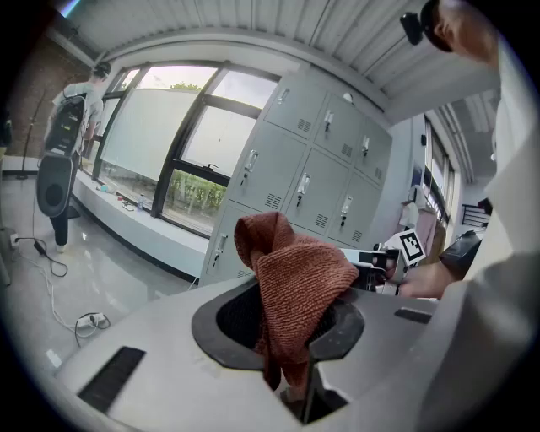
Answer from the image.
Could you tell me how far apart pixel (231, 109) and pixel (315, 116) really are?
Answer: That's roughly 1.138 m.
quick q: pixel (231, 109) under 0.84 m from the cam?
Answer: no
Where along the depth axis is pixel (381, 187), counting from the camera?
Answer: It's 0.709 m away.
